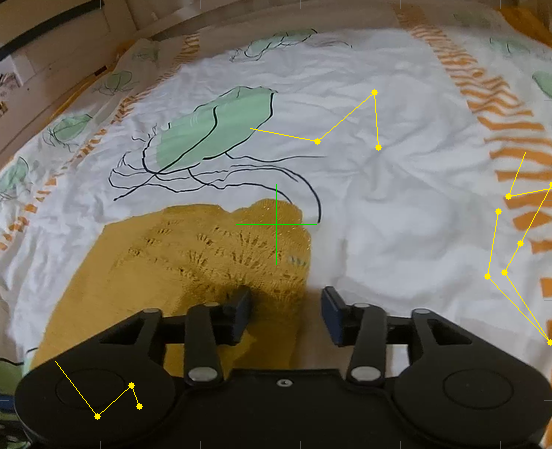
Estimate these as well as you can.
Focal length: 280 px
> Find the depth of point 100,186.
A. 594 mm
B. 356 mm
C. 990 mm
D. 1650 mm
B. 356 mm
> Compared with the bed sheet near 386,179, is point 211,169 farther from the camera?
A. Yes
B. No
A. Yes
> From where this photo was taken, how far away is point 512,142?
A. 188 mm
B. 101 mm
A. 188 mm
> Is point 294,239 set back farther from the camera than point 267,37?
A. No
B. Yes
A. No
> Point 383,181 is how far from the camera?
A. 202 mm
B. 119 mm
A. 202 mm
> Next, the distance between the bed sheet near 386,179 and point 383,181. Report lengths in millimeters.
3 mm
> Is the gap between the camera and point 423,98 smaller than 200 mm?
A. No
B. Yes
A. No
